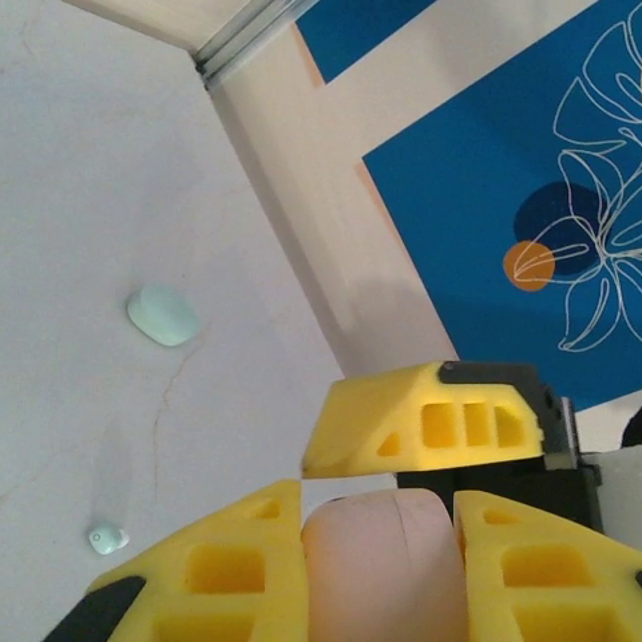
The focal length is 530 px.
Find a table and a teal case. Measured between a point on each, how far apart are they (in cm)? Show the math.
Table: pixel (62, 161), depth ~ 44.9 cm
Teal case: pixel (162, 317), depth ~ 44.1 cm
Difference in the image plane ~ 16.3 cm
Depth difference = 44.9 - 44.1 = 0.8 cm
Straight-line distance = sqrt(difference in the image plane**2 + depth difference**2) = sqrt(16.3**2 + 0.8**2) = 16.3 cm
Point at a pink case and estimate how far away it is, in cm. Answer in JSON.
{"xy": [381, 577], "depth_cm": 7.5}
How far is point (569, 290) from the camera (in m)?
0.632
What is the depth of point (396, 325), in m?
0.724
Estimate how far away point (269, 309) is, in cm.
60.7
